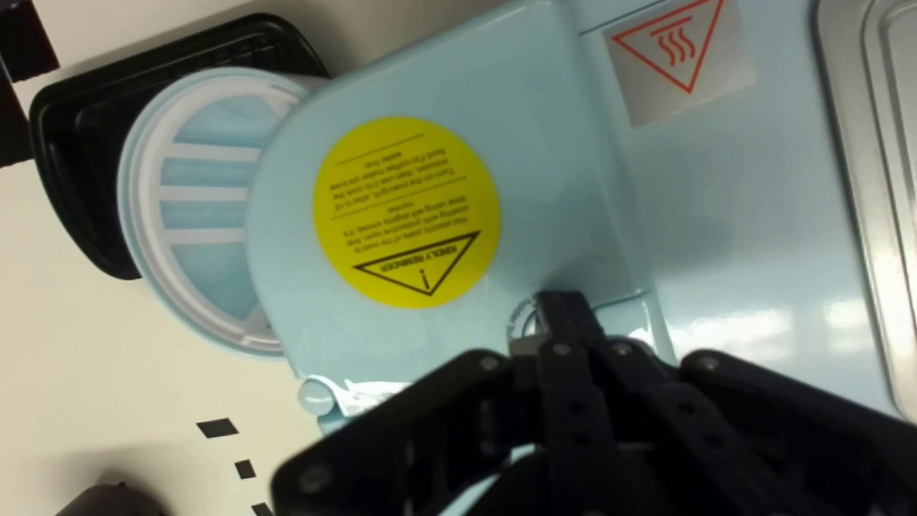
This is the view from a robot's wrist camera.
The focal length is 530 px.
Input: will need to grip the yellow sticker near column 405, row 208, how wide is it
Report lengths in inches.
Output: 2.5 inches
